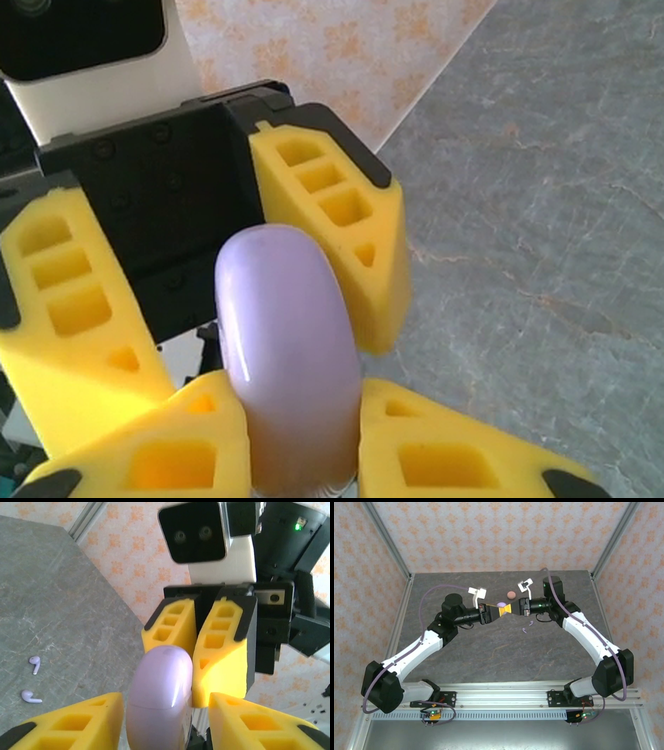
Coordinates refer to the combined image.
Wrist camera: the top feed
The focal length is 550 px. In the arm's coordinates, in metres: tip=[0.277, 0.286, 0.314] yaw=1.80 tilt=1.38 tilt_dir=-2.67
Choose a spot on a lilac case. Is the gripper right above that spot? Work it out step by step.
Lilac case: pixel (284, 331)
Where the gripper would land: (311, 408)
Gap right in the picture: about 0.014 m (as if seen from straight overhead; perspective puts the point's pixel left of the landing spot)
Gap up in the picture: about 0.001 m
Picture right, in the arm's axes = (cos(yaw), sin(yaw)) = (cos(1.80), sin(1.80)) = (-0.227, 0.974)
Picture up, in the arm's axes = (-sin(yaw), cos(yaw)) = (-0.974, -0.227)
Move = gap right * picture right + gap up * picture up = 0.014 * (-0.227, 0.974) + 0.001 * (-0.974, -0.227) = (-0.004, 0.013) m
Goal = tip + move = (0.277, 0.286) + (-0.004, 0.013) = (0.273, 0.299) m
Length of the move = sqrt((-0.004)^2 + 0.013^2) = 0.014 m
Lined up (within 0.02 m)? 0.014 < 0.02, so yes
